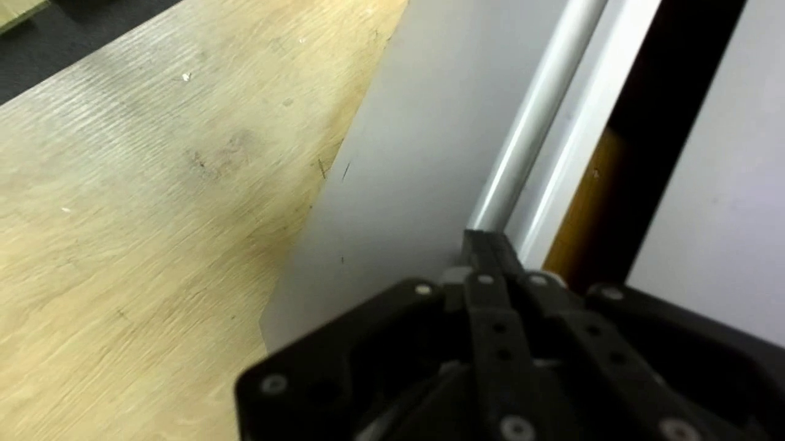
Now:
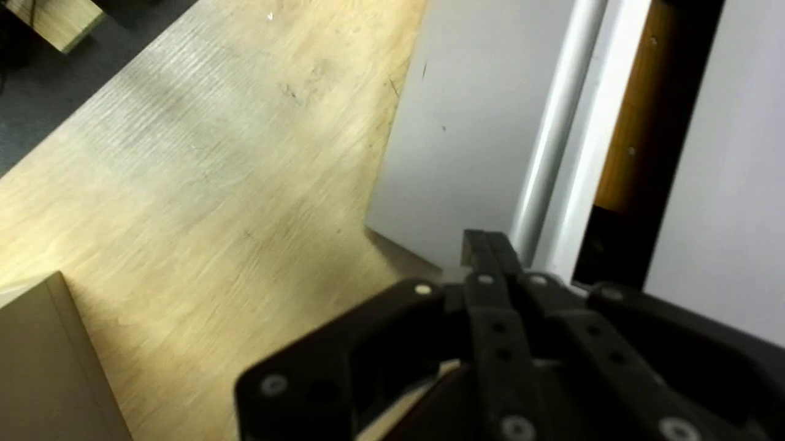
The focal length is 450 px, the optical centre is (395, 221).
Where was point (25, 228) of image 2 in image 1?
out of view
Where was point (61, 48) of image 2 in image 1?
out of view
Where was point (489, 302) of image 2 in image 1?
on the gripper
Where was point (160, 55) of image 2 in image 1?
[43, 102]
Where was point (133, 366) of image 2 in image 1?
out of view
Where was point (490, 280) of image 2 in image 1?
on the gripper
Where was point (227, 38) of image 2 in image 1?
[131, 93]
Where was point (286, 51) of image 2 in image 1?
[201, 116]
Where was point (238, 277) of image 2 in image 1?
[100, 361]
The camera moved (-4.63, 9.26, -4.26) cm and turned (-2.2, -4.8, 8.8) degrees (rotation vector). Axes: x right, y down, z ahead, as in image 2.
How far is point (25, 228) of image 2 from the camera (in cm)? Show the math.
Match in image 1: out of view, so can't triangulate
Depth by eye ~ 42.4 cm
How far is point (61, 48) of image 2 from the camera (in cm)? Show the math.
Match in image 1: out of view, so can't triangulate
Depth by eye ~ 104.8 cm
